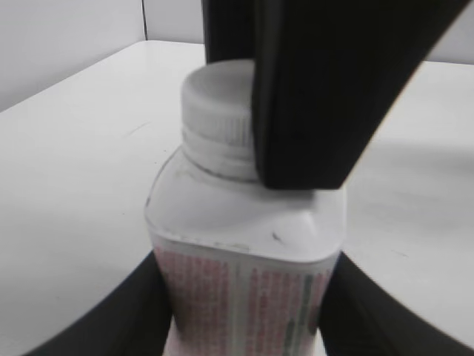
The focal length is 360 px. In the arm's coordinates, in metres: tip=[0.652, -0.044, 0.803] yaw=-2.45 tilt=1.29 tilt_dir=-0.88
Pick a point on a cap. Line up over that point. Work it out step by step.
Cap: pixel (215, 111)
Where the gripper would land: (245, 273)
Error right in the image ≈ -0.007 m
Error up in the image ≈ 0.001 m
Image right, in the arm's axes = (cos(yaw), sin(yaw)) = (cos(-2.45), sin(-2.45)) = (-0.770, -0.638)
Image up, in the arm's axes = (-sin(yaw), cos(yaw)) = (0.638, -0.770)
Move = error right * image right + error up * image up = -0.007 * (-0.770, -0.638) + 0.001 * (0.638, -0.770) = (0.006, 0.004) m
New position = tip + move = (0.652, -0.044) + (0.006, 0.004) = (0.658, -0.040) m
Distance to move = sqrt(0.006^2 + 0.004^2) = 0.007 m
Lined up before the move (within 0.02 m)? 0.007 < 0.02, so yes
